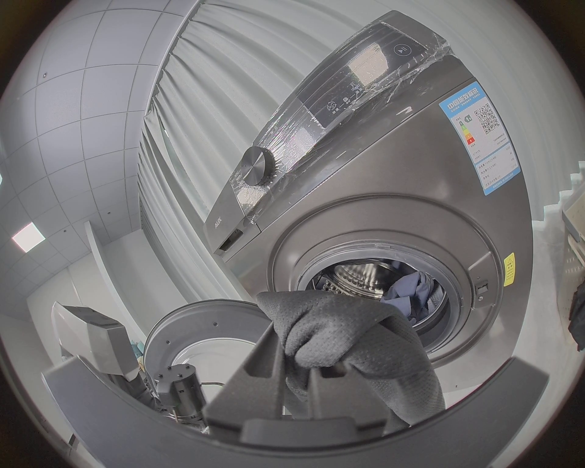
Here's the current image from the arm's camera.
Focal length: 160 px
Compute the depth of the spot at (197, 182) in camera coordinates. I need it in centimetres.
I'd say 116.8cm.
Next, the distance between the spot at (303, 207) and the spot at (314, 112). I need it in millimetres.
roughly 125mm
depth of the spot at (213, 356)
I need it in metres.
About 0.275m.
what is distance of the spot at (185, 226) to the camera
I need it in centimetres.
Close to 134.3cm.
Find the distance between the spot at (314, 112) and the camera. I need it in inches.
Close to 6.2in.
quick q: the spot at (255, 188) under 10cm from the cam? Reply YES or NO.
NO
